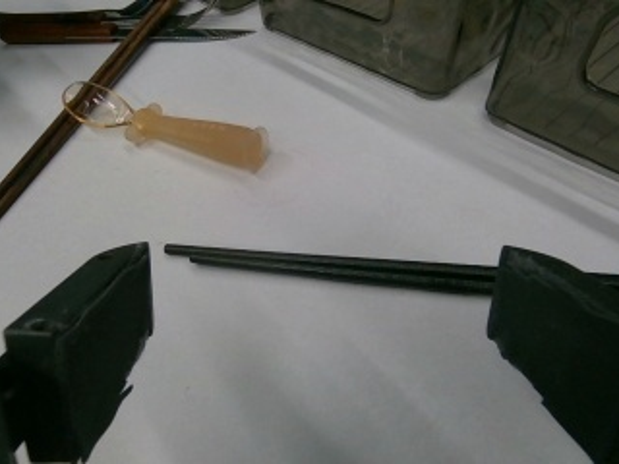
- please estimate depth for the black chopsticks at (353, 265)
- It's roughly 16cm from the lens.
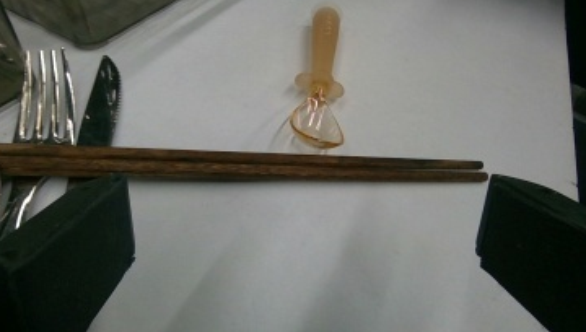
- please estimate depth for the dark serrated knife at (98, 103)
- It's roughly 16cm from the lens.
